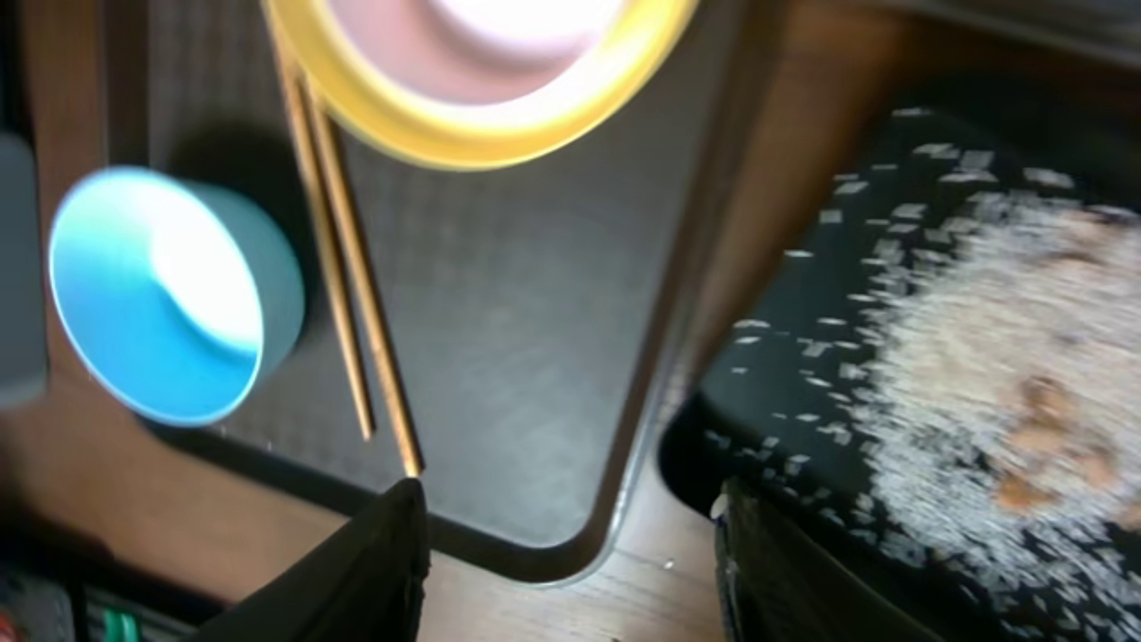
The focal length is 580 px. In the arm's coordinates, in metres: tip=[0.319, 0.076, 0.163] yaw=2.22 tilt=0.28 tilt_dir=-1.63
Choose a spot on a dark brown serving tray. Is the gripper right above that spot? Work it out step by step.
Dark brown serving tray: pixel (541, 255)
Where the gripper would land: (649, 305)
Gap right in the picture ≈ -0.050 m
Gap up in the picture ≈ 0.020 m
Picture right, in the arm's axes = (cos(yaw), sin(yaw)) = (cos(2.22), sin(2.22)) = (-0.605, 0.797)
Picture up, in the arm's axes = (-sin(yaw), cos(yaw)) = (-0.797, -0.605)
Move = gap right * picture right + gap up * picture up = -0.050 * (-0.605, 0.797) + 0.020 * (-0.797, -0.605) = (0.014, -0.052) m
New position = tip + move = (0.319, 0.076) + (0.014, -0.052) = (0.333, 0.024) m
Distance to move = sqrt(0.014^2 + (-0.052)^2) = 0.054 m
Lined up (within 0.02 m)? 0.054 >= 0.02, so no
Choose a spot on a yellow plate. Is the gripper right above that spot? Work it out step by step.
Yellow plate: pixel (450, 136)
Where the gripper would land: (649, 305)
Gap right in the picture ≈ -0.087 m
Gap up in the picture ≈ 0.072 m
Picture right, in the arm's axes = (cos(yaw), sin(yaw)) = (cos(2.22), sin(2.22)) = (-0.605, 0.797)
Picture up, in the arm's axes = (-sin(yaw), cos(yaw)) = (-0.797, -0.605)
Move = gap right * picture right + gap up * picture up = -0.087 * (-0.605, 0.797) + 0.072 * (-0.797, -0.605) = (-0.005, -0.113) m
New position = tip + move = (0.319, 0.076) + (-0.005, -0.113) = (0.314, -0.037) m
Distance to move = sqrt((-0.005)^2 + (-0.113)^2) = 0.113 m
Lined up (within 0.02 m)? 0.113 >= 0.02, so no
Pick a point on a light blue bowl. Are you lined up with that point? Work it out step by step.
Light blue bowl: pixel (172, 261)
Where the gripper would land: (649, 305)
Gap right in the picture ≈ -0.258 m
Gap up in the picture ≈ 0.010 m
Picture right, in the arm's axes = (cos(yaw), sin(yaw)) = (cos(2.22), sin(2.22)) = (-0.605, 0.797)
Picture up, in the arm's axes = (-sin(yaw), cos(yaw)) = (-0.797, -0.605)
Move = gap right * picture right + gap up * picture up = -0.258 * (-0.605, 0.797) + 0.010 * (-0.797, -0.605) = (0.148, -0.212) m
New position = tip + move = (0.319, 0.076) + (0.148, -0.212) = (0.467, -0.136) m
Distance to move = sqrt(0.148^2 + (-0.212)^2) = 0.259 m
Lined up (within 0.02 m)? 0.259 >= 0.02, so no
